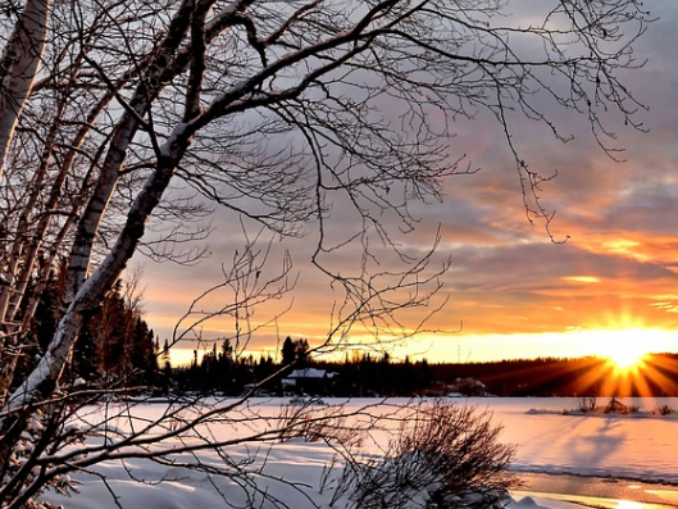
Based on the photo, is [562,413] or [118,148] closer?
[118,148]

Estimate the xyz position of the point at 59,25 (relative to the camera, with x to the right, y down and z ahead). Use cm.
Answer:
(-146, -123, 466)

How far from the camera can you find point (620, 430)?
30000 millimetres

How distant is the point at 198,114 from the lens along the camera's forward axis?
488 centimetres

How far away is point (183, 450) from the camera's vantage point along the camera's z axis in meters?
3.83

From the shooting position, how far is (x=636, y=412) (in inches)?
1686

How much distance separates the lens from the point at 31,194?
27.9 feet

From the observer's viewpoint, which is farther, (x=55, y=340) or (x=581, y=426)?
(x=581, y=426)

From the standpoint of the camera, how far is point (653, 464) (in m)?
18.2

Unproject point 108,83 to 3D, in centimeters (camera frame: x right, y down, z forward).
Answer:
(-105, -80, 404)

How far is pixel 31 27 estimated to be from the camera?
584cm

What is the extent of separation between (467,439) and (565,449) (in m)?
12.6

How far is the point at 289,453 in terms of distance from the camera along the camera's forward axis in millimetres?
15995

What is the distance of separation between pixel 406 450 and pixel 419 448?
0.21 metres

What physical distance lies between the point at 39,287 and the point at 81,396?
4.06 m

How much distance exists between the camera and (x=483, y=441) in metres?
11.8

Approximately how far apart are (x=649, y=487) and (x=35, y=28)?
535 inches

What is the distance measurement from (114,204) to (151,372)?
256 inches

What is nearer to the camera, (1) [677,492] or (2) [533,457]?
(1) [677,492]

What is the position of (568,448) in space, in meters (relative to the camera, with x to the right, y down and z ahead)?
(6.79, 5.75, 22.93)

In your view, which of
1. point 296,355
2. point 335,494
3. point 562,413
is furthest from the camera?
point 562,413

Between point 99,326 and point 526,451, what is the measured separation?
16.7 m

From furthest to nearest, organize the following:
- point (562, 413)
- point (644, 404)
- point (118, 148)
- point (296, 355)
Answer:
point (644, 404), point (562, 413), point (118, 148), point (296, 355)
